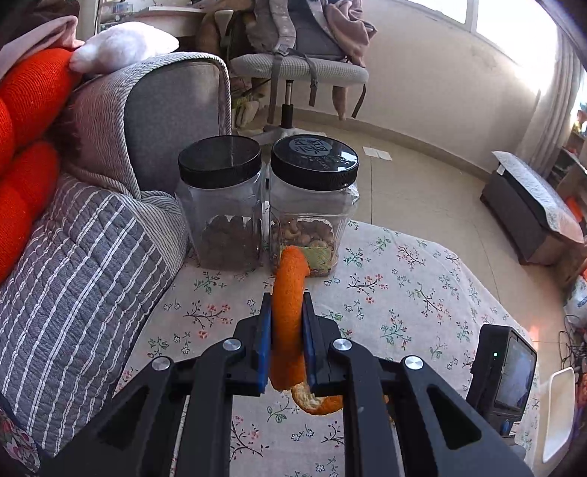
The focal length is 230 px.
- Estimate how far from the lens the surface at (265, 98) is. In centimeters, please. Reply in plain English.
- Looks like 140.9 centimetres.
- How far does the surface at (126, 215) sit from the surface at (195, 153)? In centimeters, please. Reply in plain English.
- My estimate is 10.1 centimetres.
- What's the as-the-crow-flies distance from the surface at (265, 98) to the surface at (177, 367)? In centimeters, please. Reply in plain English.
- About 170.3 centimetres, straight-line.
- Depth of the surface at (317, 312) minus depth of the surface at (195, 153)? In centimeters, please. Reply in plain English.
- Around 5.2 centimetres deeper.
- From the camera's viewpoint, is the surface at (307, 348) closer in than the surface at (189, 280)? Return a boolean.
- true
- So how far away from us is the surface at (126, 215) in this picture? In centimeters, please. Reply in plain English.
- Roughly 20.0 centimetres.
